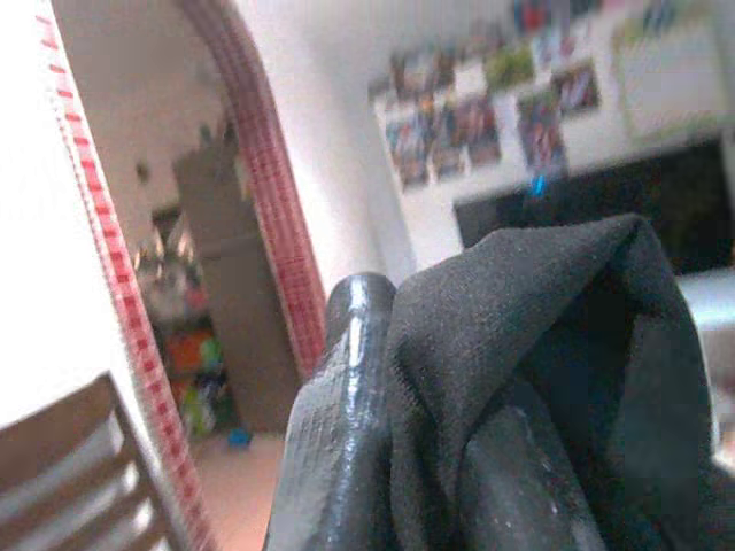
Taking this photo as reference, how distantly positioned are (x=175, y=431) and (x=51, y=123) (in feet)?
2.370

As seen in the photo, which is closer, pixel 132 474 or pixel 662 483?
pixel 662 483

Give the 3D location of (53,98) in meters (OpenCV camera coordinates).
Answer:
(-0.689, -0.384, 1.004)

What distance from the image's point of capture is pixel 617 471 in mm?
69

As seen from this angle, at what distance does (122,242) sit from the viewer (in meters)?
1.068

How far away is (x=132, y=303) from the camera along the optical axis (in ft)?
3.394

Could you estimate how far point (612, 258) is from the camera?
0.067m

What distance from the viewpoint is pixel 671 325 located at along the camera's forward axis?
0.069 metres

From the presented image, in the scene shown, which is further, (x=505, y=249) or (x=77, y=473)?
(x=77, y=473)

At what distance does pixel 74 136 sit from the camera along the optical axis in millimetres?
1029

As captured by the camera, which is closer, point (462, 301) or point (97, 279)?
point (462, 301)

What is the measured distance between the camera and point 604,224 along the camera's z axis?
69 millimetres

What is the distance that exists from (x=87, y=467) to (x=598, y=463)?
1.028m

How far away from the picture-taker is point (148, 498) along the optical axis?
0.915 meters

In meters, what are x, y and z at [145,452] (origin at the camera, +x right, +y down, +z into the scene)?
(-0.456, 0.356, 0.935)

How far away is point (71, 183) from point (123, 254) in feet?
0.594

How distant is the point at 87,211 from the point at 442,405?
1.155 metres

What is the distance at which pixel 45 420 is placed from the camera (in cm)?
82.0

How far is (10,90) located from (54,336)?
1.651 ft

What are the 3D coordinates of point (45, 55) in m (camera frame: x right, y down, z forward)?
(-0.712, -0.480, 1.014)

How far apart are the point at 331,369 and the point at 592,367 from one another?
0.132 feet
